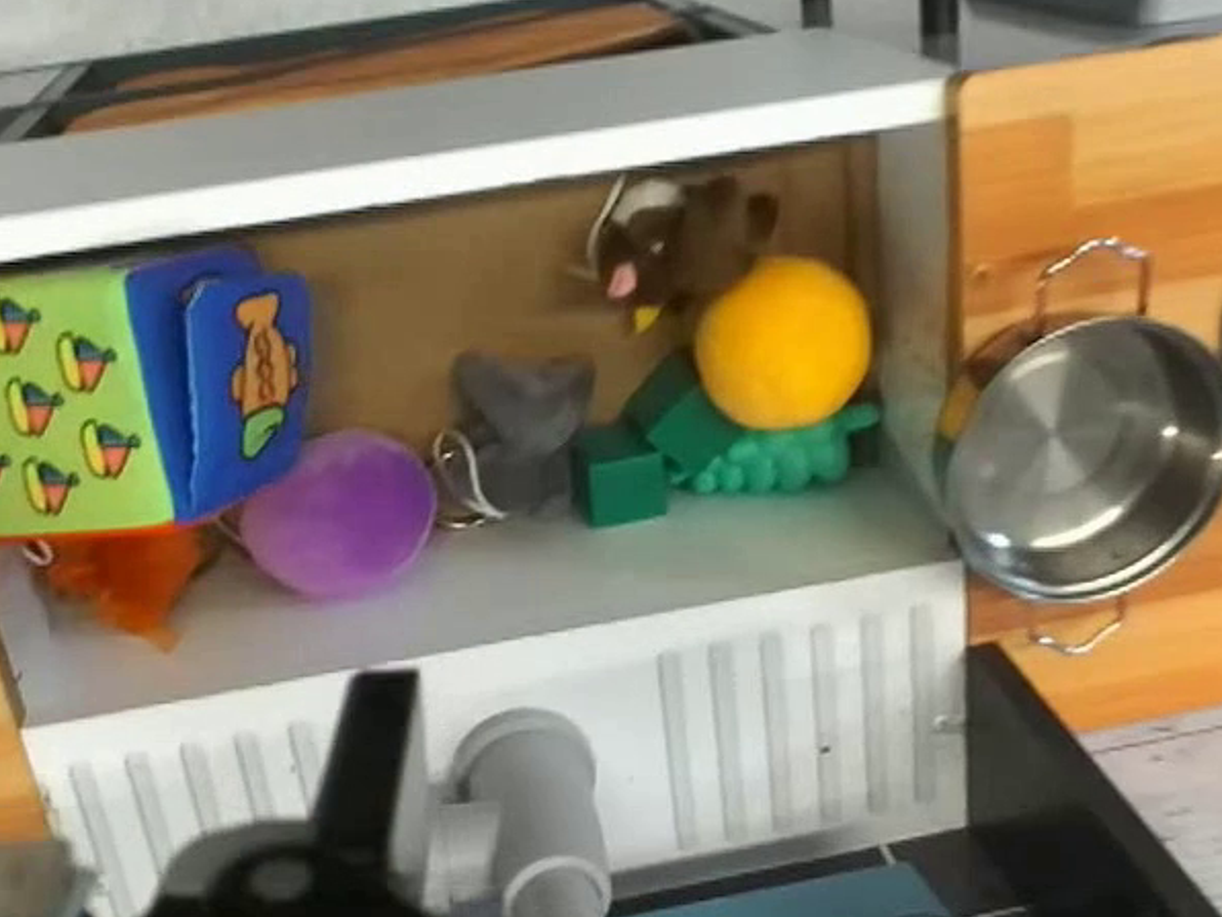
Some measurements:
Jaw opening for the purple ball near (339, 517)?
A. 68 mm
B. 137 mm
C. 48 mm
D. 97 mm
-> A
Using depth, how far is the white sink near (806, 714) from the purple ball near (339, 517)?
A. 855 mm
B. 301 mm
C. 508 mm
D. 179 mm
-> D
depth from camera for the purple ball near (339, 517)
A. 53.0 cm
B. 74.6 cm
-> A
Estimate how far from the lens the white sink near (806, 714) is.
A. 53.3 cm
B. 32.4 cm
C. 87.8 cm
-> A
